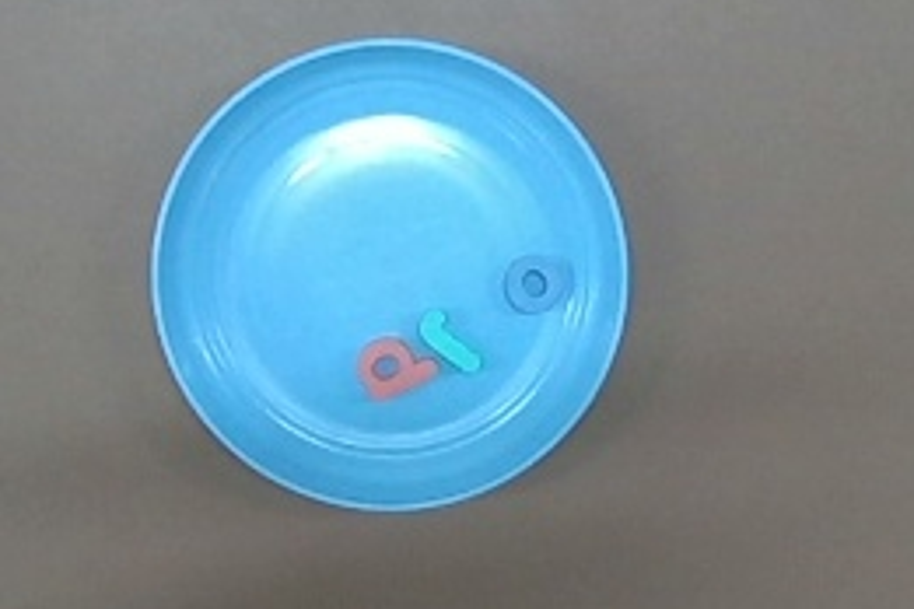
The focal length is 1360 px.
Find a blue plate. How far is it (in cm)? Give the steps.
Location: (390, 239)
Edge pixels: (224, 108), (555, 440)
Apparent size = sqrt((555 - 224)**2 + (440 - 108)**2) = 469 px
Physical size ~ 19.7 cm
Distance = focal length * physical size / apparent size = 1360 * 19.7 / 469 = 57.1 cm
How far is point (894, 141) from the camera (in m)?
0.597
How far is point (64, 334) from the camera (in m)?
0.587
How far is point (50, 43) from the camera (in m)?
0.570
